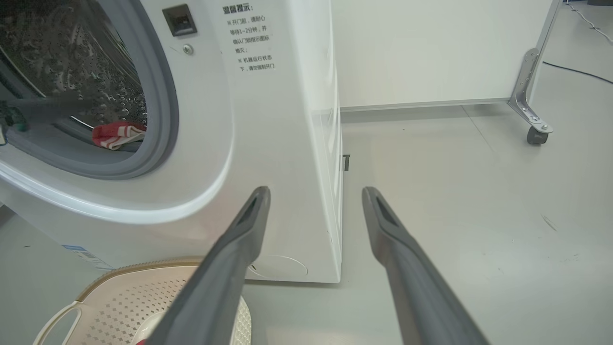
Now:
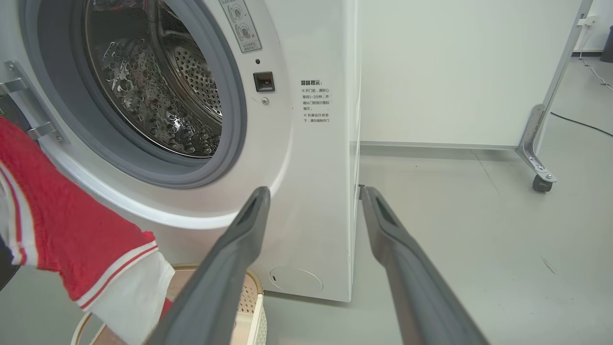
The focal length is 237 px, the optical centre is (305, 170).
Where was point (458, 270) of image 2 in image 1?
[453, 236]
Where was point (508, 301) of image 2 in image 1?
[509, 264]
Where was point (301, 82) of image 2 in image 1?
[224, 10]
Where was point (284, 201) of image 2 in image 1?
[245, 185]
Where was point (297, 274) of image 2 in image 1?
[276, 261]
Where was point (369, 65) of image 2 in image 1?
[344, 18]
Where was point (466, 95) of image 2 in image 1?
[454, 44]
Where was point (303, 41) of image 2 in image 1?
out of view
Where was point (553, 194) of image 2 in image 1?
[550, 146]
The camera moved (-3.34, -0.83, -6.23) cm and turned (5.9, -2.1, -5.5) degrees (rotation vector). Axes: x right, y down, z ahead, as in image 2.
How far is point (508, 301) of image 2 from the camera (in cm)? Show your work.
Same point in image 1: (509, 264)
Lens distortion: too large to triangulate
Estimated depth ≈ 44.9 cm
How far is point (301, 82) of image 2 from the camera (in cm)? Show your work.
Same point in image 1: (224, 10)
Lens distortion: small
With the camera's turn undone = (224, 10) rotated by (-5.9, 2.1, 5.5) degrees = (252, 39)
Parallax in x = 252 - 301 = -49 px
Pixels from centre = 252 - 305 = -53 px
Depth = (focal length · move right - pixels from centre · move ahead) / parallax = (237 · (-3.34) - (-53) · (-6.23)) / (-49) = (-791.58 - 330.19) / (-49) = -1121.77 / (-49) = 22.9 cm
